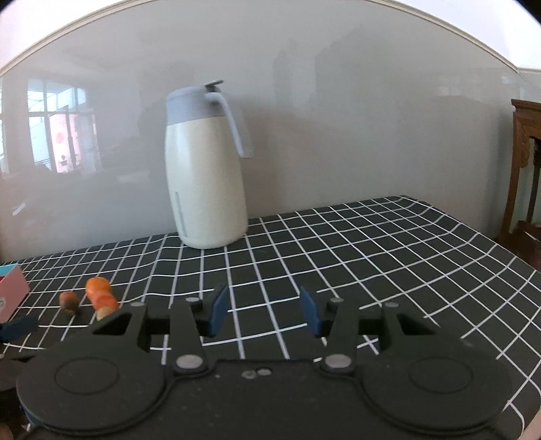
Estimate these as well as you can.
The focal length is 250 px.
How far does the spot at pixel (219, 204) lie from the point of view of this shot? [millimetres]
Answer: 382 mm
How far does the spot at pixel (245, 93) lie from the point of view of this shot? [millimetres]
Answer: 436 mm
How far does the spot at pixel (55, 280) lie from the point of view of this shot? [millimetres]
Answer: 335 mm
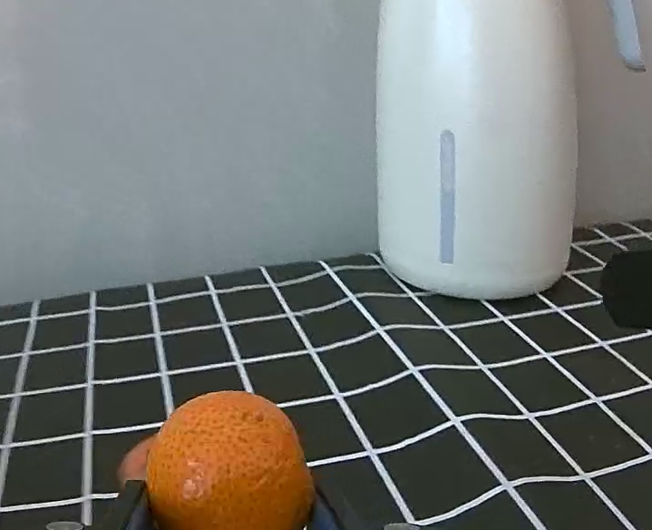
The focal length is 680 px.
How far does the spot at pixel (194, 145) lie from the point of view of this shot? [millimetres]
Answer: 440 mm
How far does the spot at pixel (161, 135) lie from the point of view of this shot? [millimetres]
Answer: 432 mm
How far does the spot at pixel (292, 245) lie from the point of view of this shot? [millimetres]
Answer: 477 mm
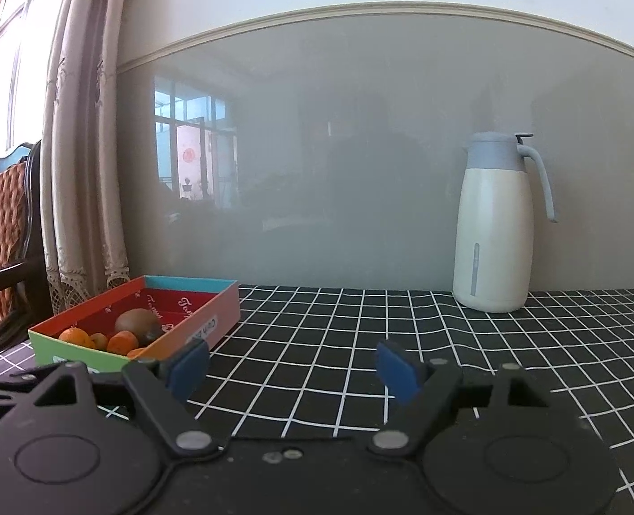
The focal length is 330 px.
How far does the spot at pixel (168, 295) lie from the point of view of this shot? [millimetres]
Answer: 460 mm
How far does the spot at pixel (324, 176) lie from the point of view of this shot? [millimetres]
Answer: 577 mm
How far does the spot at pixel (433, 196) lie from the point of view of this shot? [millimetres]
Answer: 542 mm
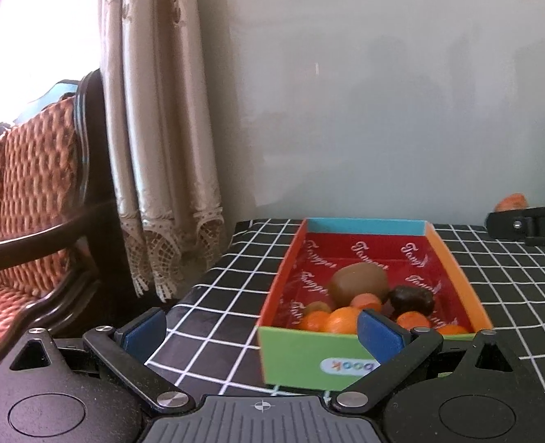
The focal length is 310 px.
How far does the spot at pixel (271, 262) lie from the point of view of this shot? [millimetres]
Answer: 406 mm
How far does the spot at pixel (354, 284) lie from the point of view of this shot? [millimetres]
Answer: 268 mm
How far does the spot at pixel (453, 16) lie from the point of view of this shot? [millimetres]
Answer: 400 mm
